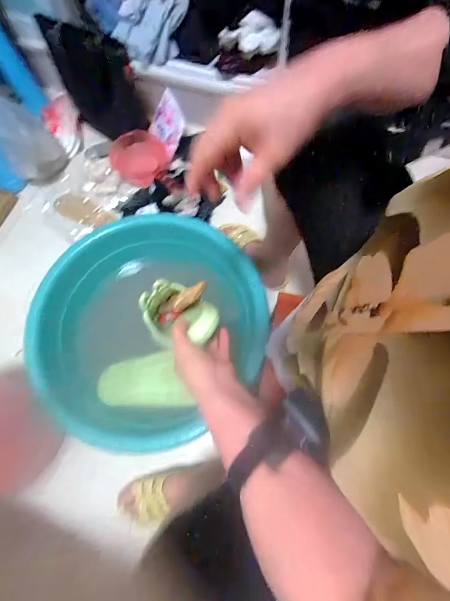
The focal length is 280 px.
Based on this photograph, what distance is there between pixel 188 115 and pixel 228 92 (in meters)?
0.124

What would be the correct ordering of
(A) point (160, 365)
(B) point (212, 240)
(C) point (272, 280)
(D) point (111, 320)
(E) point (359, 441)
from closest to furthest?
(E) point (359, 441), (A) point (160, 365), (B) point (212, 240), (C) point (272, 280), (D) point (111, 320)

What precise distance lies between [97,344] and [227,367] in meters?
0.544

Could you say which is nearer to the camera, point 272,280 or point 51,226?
point 272,280

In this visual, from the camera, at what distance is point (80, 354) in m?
0.741

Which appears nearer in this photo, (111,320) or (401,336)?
(401,336)

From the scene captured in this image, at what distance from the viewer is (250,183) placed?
25.9 centimetres

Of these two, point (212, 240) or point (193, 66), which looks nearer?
point (212, 240)

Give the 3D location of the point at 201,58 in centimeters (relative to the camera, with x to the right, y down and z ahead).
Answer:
(-7.2, -75.7, 88.7)

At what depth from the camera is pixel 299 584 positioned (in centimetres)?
18.4

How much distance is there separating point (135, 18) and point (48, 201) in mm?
543

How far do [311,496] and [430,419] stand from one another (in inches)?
4.67

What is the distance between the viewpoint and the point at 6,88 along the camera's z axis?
2.921 feet

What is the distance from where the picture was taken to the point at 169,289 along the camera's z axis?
1.612ft

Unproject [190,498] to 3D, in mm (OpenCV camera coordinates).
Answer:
(-66, 381, 545)

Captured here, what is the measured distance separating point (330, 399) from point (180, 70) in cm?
93.4

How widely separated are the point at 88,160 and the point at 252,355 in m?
0.706

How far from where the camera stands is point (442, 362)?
166mm

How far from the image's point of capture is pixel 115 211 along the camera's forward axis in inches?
30.93

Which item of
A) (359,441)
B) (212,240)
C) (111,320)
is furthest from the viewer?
(111,320)

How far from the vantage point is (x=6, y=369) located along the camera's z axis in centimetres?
64.9

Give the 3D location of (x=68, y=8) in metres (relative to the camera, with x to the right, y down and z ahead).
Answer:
(-0.447, -0.832, 0.808)

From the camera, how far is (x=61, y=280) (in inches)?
22.81
